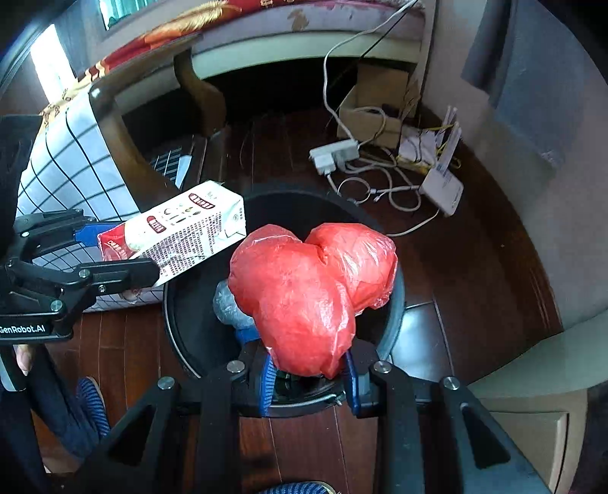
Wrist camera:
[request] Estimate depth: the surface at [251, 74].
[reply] 58.3 centimetres
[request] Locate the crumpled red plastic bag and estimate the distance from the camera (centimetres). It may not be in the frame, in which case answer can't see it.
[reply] [308, 289], 8.9 centimetres
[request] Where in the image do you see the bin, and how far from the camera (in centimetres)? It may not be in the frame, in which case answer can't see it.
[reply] [182, 327], 21.0 centimetres
